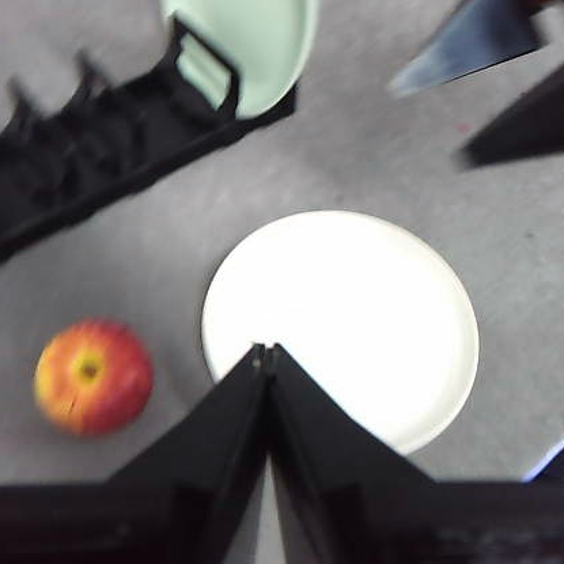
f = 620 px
**Question:** If the robot picked up the plate located at column 345, row 288 and carried it over to the apple, would it move up or down in the image?
**Answer:** down

**Question:** Pick the apple as your reference: is the plate located at column 345, row 288 to the left or to the right in the frame?
**Answer:** right

**Question:** Quick one: the apple wider than 20 centimeters? Return a boolean.
**Answer:** false

